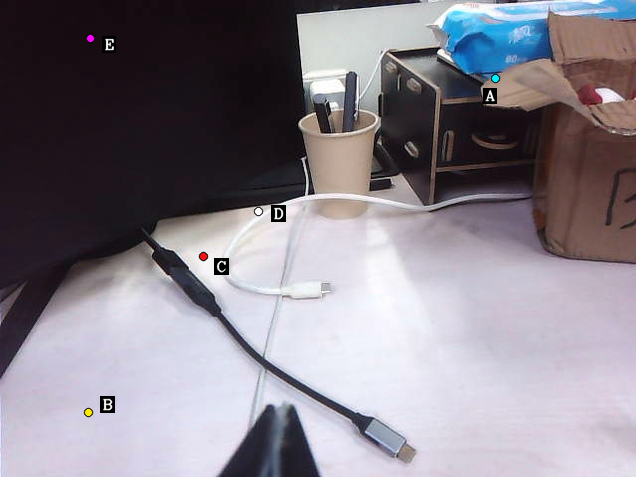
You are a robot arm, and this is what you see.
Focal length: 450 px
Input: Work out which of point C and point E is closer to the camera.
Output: point E
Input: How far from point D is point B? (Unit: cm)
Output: Looks like 25.5 centimetres.
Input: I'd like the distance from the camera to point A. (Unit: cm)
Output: It's roughly 37.4 centimetres from the lens.
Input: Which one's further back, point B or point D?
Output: My answer is point D.
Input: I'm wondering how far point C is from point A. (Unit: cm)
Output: Close to 29.5 centimetres.
